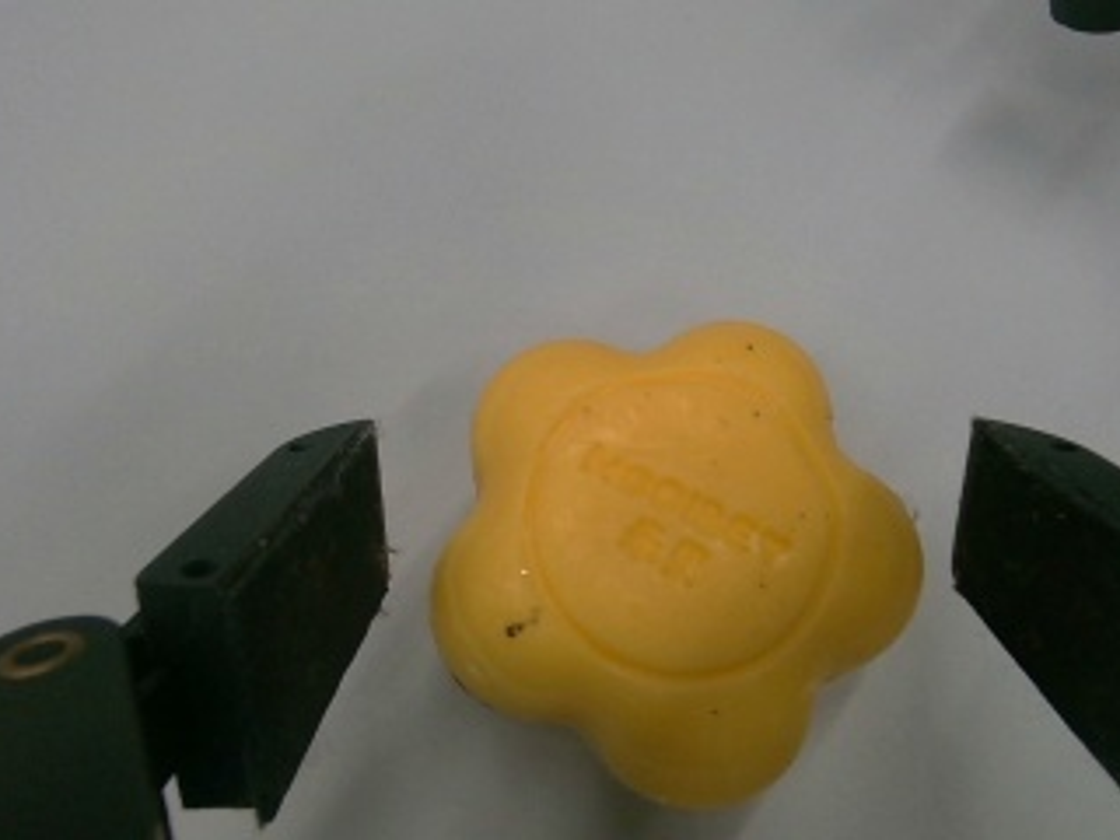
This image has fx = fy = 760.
How wide do my fingers need to spread to hold the yellow flower-shaped soap at (680, 565)? (in millimetres)
59 mm

What's the depth of the yellow flower-shaped soap at (680, 565) in this frame? (in millimetres)
92 mm

